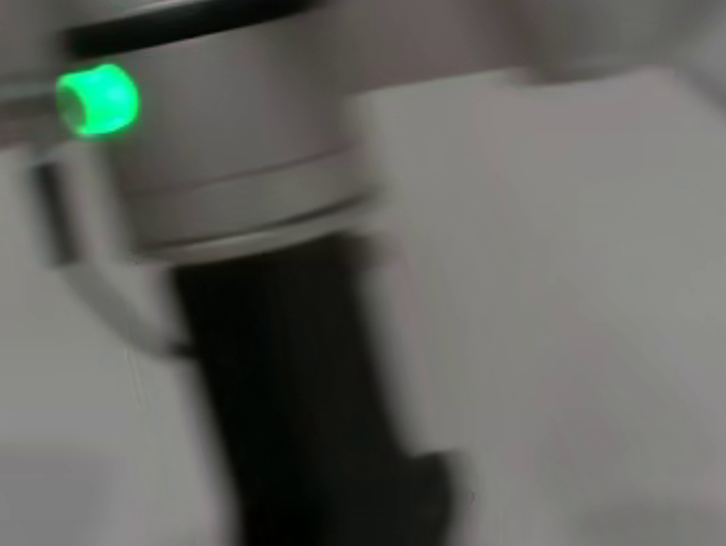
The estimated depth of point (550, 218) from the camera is 64.0 cm.
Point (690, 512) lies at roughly 47.5 cm from the camera.
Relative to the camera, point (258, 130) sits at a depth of 28.4 cm.
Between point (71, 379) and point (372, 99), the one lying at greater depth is point (372, 99).
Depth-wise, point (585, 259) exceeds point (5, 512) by 12.8 cm.
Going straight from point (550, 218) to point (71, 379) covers 24.5 cm.
